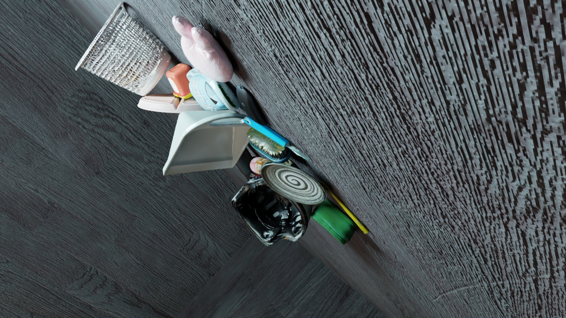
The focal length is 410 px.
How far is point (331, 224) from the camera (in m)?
1.118
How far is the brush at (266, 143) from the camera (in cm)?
101.4
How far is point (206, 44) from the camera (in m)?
0.741
